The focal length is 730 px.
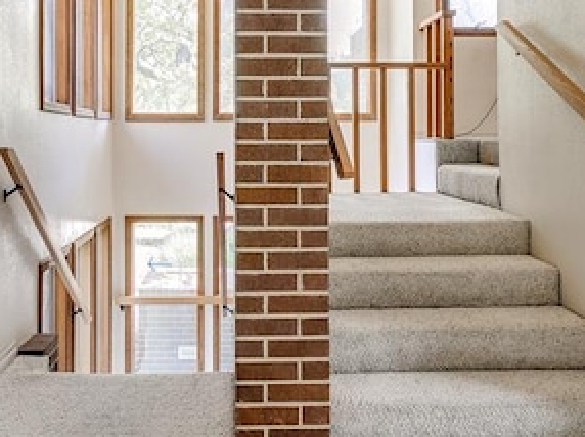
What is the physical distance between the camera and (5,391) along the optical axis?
3153 mm

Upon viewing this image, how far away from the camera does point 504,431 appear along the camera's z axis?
268 centimetres

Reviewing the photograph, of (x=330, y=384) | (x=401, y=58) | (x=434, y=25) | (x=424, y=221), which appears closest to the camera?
(x=330, y=384)

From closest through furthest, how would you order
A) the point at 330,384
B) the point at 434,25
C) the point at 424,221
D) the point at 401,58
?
the point at 330,384, the point at 424,221, the point at 434,25, the point at 401,58

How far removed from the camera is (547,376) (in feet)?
9.41

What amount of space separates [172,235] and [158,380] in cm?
353

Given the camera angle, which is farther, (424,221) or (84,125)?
(84,125)

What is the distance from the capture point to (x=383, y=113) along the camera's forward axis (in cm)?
502

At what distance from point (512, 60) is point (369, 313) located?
157cm

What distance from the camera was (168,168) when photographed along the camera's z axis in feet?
21.3

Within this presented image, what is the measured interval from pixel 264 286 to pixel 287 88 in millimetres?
647

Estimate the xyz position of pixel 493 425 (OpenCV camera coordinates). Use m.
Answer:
(0.70, 0.70, 2.67)

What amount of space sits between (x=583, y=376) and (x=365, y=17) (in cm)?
429

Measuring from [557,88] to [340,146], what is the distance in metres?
0.92

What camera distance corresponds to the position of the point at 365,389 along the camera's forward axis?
108 inches

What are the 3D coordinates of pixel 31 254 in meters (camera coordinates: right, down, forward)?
(-1.39, 0.18, 3.90)

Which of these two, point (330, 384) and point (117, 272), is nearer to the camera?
point (330, 384)

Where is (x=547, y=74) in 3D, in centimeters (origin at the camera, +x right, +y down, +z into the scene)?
(106, -60, 298)

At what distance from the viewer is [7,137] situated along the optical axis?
3.37 m

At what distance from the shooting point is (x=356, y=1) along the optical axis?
21.1 ft

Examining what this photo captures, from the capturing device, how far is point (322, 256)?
2.40 meters

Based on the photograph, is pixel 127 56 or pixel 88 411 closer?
pixel 88 411

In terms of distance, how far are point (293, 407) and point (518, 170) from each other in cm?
188
